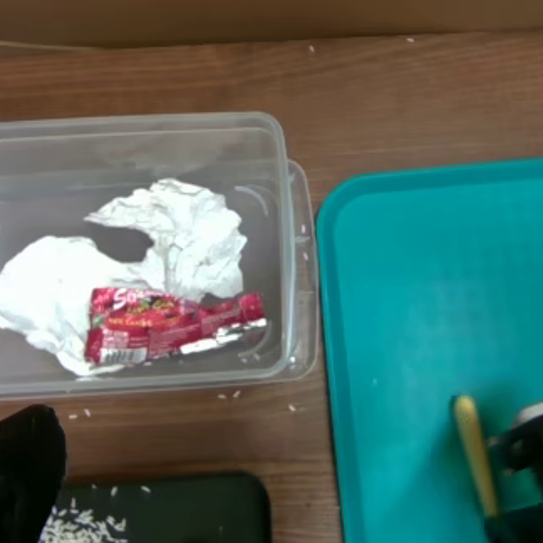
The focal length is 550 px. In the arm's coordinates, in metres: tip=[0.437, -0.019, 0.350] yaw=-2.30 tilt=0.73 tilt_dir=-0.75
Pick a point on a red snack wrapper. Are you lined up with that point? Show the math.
Red snack wrapper: at (149, 325)
Where the gripper would land if lowered vertically: (316, 405)
Gap right in the picture ≈ -0.127 m
Gap up in the picture ≈ 0.058 m
Picture right, in the arm's axes = (cos(yaw), sin(yaw)) = (cos(-2.30), sin(-2.30)) = (-0.666, -0.746)
Picture up, in the arm's axes = (-sin(yaw), cos(yaw)) = (0.746, -0.666)
Move = gap right × picture right + gap up × picture up = -0.127 × (-0.666, -0.746) + 0.058 × (0.746, -0.666) = (0.128, 0.056) m
Goal = tip + move = (0.437, -0.019) + (0.128, 0.056) = (0.565, 0.037) m
Length of the move = √(0.128² + 0.056²) = 0.140 m
Lined up (within 0.02 m)? 0.140 ≥ 0.02, so no
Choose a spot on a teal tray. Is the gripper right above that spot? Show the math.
Teal tray: at (503, 272)
Where the gripper would land if lowered vertically: (316, 405)
Gap right in the picture ≈ 0.158 m
Gap up in the picture ≈ 0.109 m
Picture right, in the arm's axes = (cos(yaw), sin(yaw)) = (cos(-2.30), sin(-2.30)) = (-0.666, -0.746)
Picture up, in the arm's axes = (-sin(yaw), cos(yaw)) = (0.746, -0.666)
Move = gap right × picture right + gap up × picture up = 0.158 × (-0.666, -0.746) + 0.109 × (0.746, -0.666) = (-0.024, -0.190) m
Goal = tip + move = (0.437, -0.019) + (-0.024, -0.190) = (0.413, -0.209) m
Length of the move = √((-0.024)² + (-0.190)²) = 0.192 m
Lined up (within 0.02 m)? 0.192 ≥ 0.02, so no
